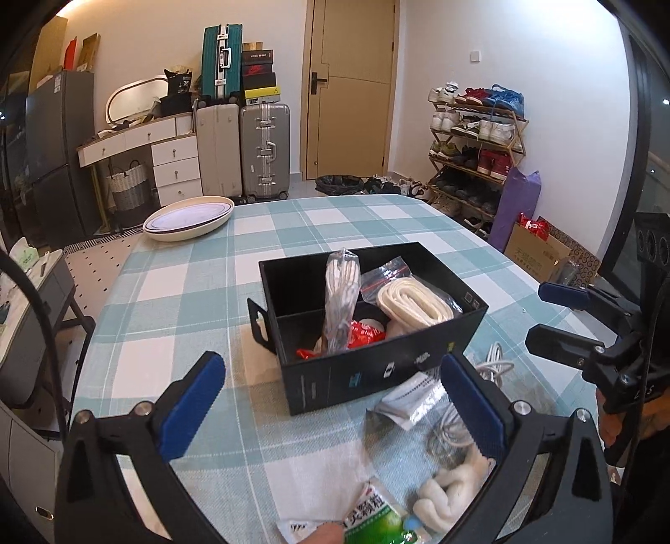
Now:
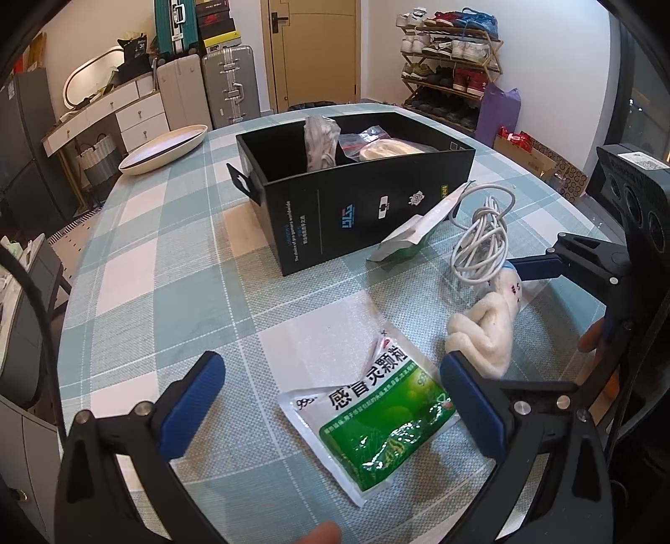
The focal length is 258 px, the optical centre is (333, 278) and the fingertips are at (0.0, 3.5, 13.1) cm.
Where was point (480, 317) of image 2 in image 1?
[449, 483]
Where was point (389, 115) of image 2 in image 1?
[412, 246]
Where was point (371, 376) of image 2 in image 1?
[351, 518]
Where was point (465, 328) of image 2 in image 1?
[432, 496]
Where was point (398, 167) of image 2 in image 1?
[408, 341]
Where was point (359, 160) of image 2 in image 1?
[376, 306]
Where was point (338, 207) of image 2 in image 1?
[347, 374]
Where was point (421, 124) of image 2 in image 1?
[441, 264]
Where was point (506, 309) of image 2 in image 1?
[473, 481]
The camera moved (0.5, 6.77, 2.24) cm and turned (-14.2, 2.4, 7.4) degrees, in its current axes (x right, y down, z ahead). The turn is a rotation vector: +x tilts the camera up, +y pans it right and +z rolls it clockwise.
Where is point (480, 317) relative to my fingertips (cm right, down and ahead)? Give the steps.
Match in image 1: (449, 483)
Lens distortion: too large to triangulate
Depth by eye: about 12.9 cm
Right of the camera: about 8.4 cm
Down from the camera: about 2.3 cm
From the fingertips = (right, down, depth) - fingertips = (8.4, 2.3, 12.9) - (0.0, 3.5, 13.1) = (8.4, -1.2, -0.2) cm
Between the fingers? no
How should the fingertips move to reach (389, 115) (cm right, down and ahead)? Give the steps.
Match in image 1: (412, 246)
Lens distortion: too large to triangulate
Depth by eye: about 24.1 cm
Right of the camera: about 6.2 cm
Down from the camera: about -18.2 cm
From the fingertips = (right, down, depth) - fingertips = (6.2, -18.2, 24.1) - (0.0, 3.5, 13.1) = (6.2, -21.7, 11.0) cm
Between the fingers? no
